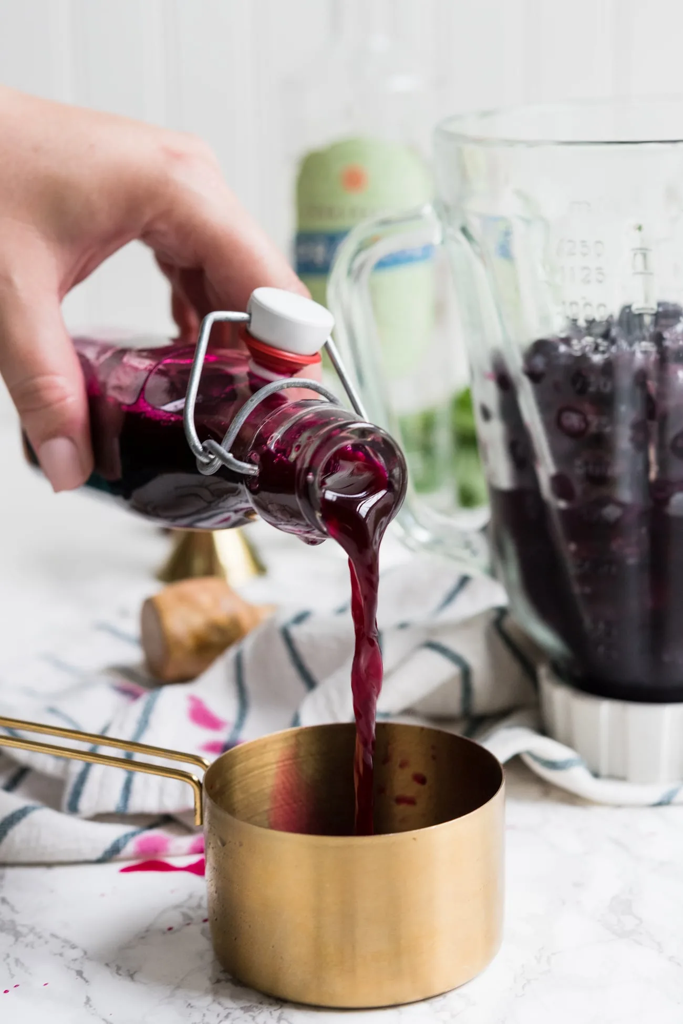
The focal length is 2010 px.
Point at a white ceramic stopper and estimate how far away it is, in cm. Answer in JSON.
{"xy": [289, 320], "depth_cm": 59.0}
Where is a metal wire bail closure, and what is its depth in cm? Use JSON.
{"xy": [221, 451], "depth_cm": 57.7}
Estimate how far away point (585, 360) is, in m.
0.66
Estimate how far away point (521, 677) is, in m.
0.73
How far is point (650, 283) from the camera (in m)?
0.65
